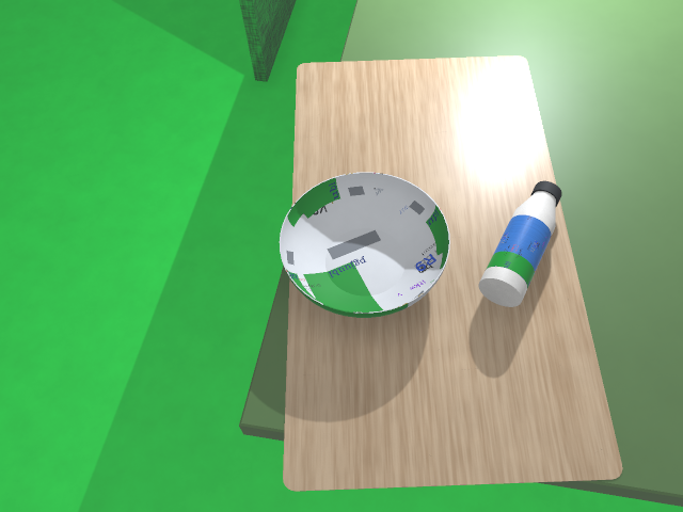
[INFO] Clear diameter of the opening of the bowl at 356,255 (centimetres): 16.7
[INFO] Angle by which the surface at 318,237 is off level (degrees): 28
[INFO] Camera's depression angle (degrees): 57
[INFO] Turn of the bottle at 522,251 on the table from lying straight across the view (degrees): 61
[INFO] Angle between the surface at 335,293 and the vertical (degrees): 64
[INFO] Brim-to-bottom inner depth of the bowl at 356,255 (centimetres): 4.3
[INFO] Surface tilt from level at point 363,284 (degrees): 0
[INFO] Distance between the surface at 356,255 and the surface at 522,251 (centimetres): 17.0
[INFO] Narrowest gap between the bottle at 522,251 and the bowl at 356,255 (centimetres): 3.8
